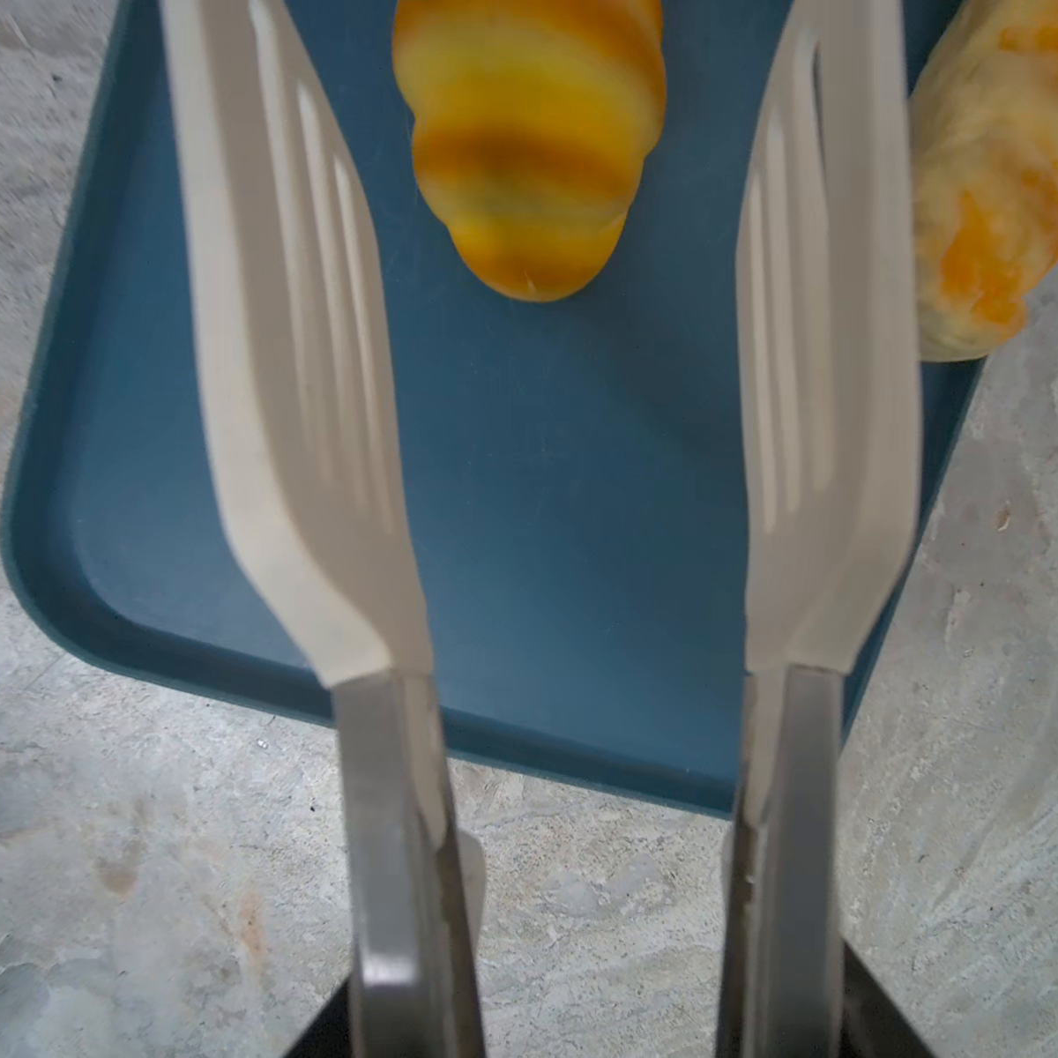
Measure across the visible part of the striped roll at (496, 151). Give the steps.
Actual span ≈ 6.0 cm
Edges: (413, 151), (651, 151)
Span in pixels = 651 - 413 = 238 px
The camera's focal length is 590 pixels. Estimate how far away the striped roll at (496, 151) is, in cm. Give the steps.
Distance from the camera = focal length × actual span / span in pixels = 590 × 6.0 / 238 = 14.9 cm
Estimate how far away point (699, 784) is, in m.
0.223
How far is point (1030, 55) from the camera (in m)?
0.167
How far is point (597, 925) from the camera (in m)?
0.227
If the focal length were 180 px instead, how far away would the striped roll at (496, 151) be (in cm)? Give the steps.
Distance from the camera = focal length × actual span / span in pixels = 180 × 6.0 / 238 = 4.5 cm
